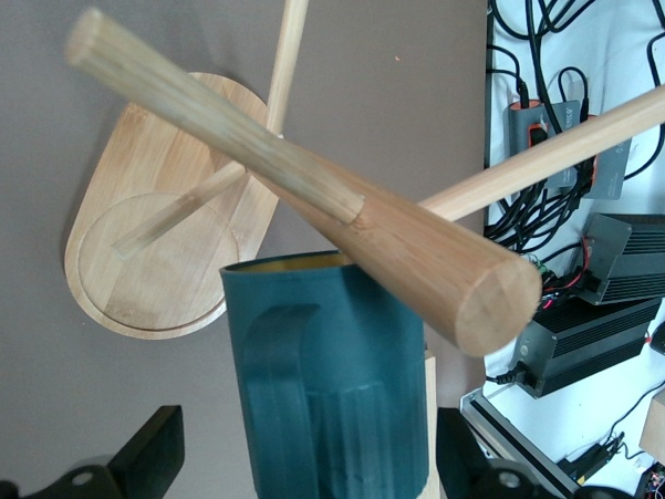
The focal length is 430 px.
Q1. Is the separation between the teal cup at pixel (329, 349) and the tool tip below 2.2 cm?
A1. No

